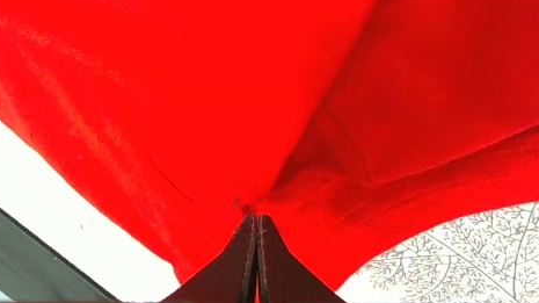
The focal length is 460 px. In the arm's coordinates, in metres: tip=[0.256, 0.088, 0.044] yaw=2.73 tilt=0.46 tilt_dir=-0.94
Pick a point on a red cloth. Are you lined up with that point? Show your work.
Red cloth: pixel (368, 63)
Spot straight below the gripper: (283, 183)
Error right in the picture ≈ 0.023 m
Error up in the picture ≈ 0.049 m
Picture right, in the arm's axes = (cos(yaw), sin(yaw)) = (cos(2.73), sin(2.73)) = (-0.916, 0.400)
Picture up, in the arm's axes = (-sin(yaw), cos(yaw)) = (-0.400, -0.916)
Move = error right × picture right + error up × picture up = 0.023 × (-0.916, 0.400) + 0.049 × (-0.400, -0.916) = (-0.041, -0.036) m
New position = tip + move = (0.256, 0.088) + (-0.041, -0.036) = (0.215, 0.052) m
Length of the move = √((-0.041)² + (-0.036)²) = 0.055 m
Lined up (within 0.02 m)? 0.055 ≥ 0.02, so no
